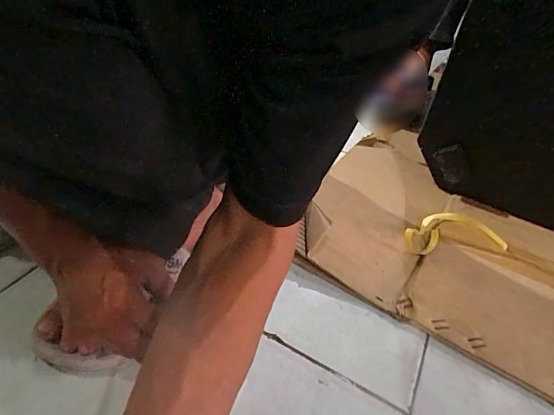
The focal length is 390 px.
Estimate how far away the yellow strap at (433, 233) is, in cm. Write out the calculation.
Edges: (406, 247), (507, 243)
True size ≈ 13.3 cm
Size in pixels = √((507 − 406)² + (247 − 243)²) = 101 px
Depth = focal length × true size / size in pixels = 390 × 13.3 / 101 = 51.4 cm
